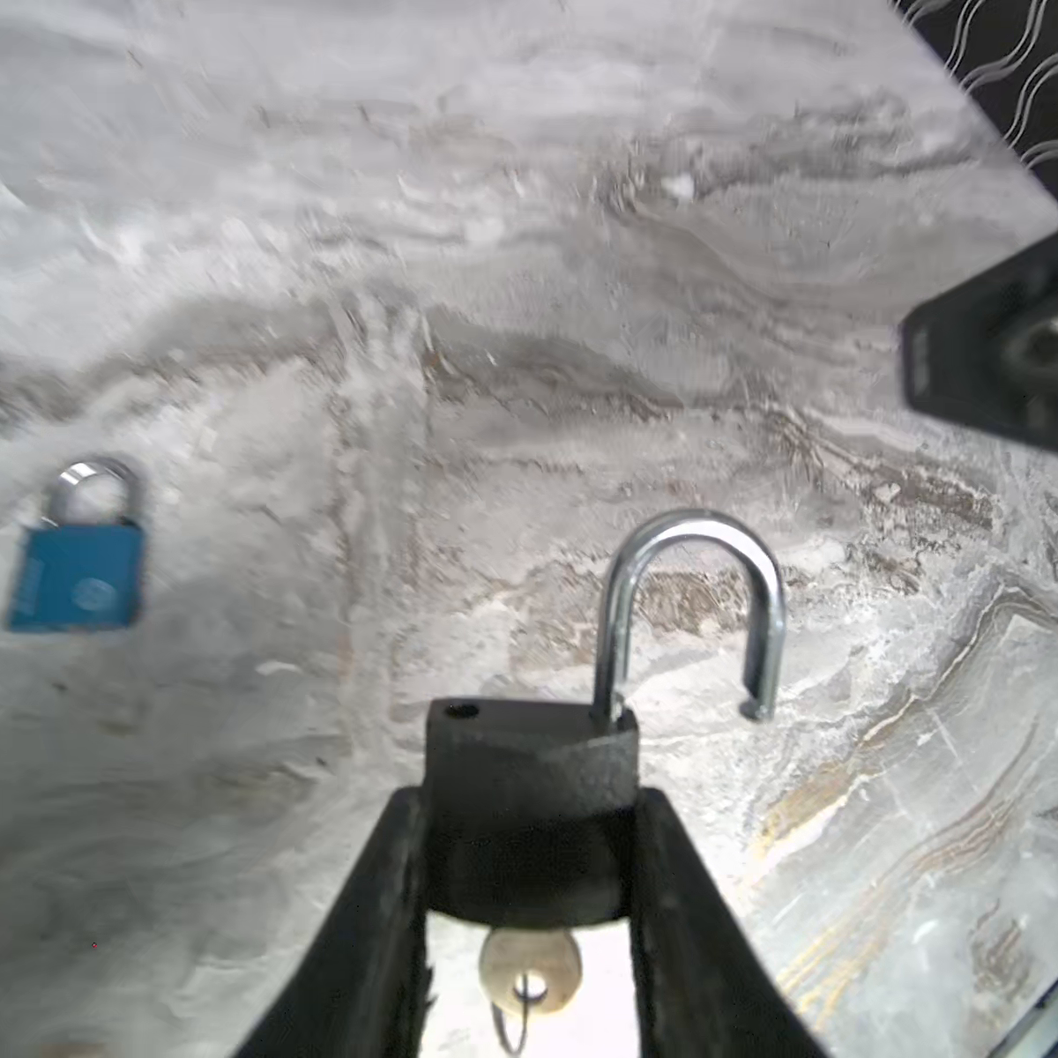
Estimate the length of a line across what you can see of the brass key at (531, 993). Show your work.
Real size ~ 1.4 cm
Opposite edges: (485, 993), (577, 993)
Apparent size = 577 - 485 = 92 px
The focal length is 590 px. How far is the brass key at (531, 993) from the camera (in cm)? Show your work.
Depth = focal length * real size / apparent size = 590 * 1.4 / 92 = 9.0 cm
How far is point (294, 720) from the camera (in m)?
0.220
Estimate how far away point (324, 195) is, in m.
0.304
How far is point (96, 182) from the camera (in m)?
0.280
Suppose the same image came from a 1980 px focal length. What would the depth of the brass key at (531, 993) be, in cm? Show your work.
Depth = focal length * real size / apparent size = 1980 * 1.4 / 92 = 30.1 cm
